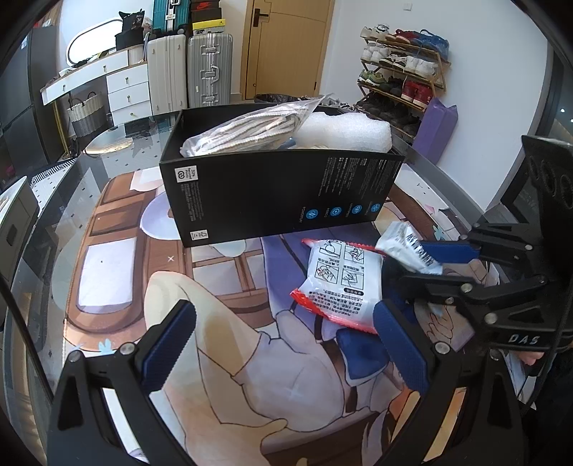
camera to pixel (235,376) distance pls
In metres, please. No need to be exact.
0.10m
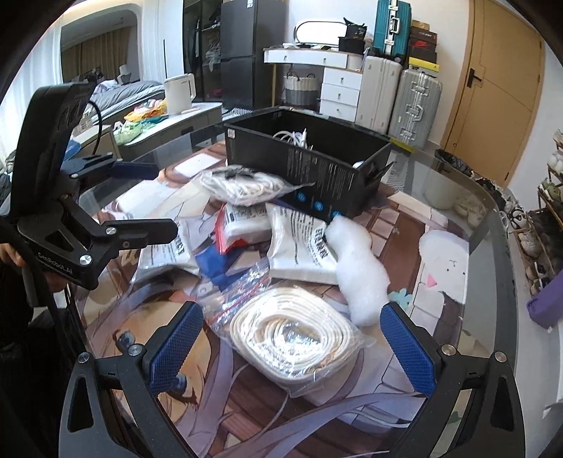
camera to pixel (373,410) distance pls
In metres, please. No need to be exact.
0.11m
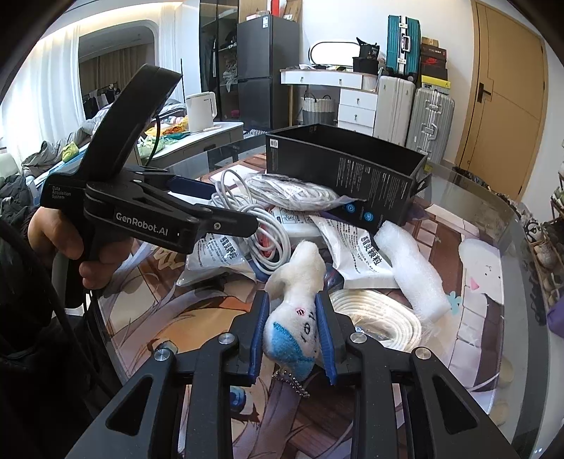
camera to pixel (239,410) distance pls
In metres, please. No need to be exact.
0.10m
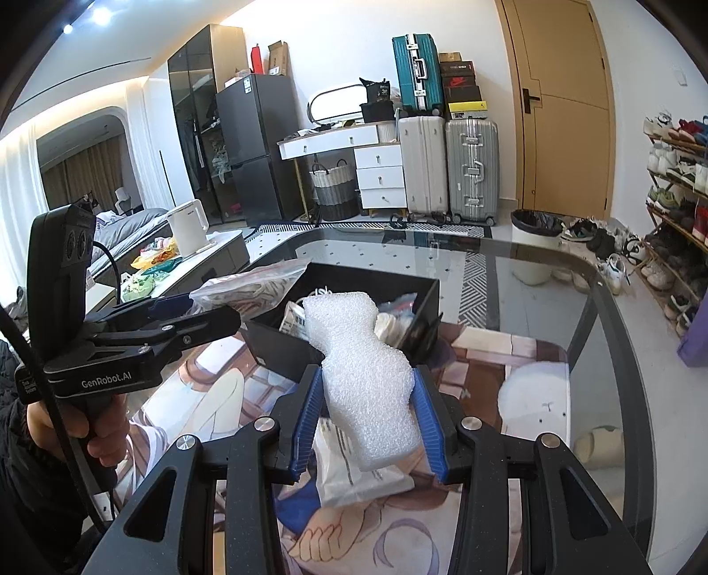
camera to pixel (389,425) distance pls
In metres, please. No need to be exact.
0.10m
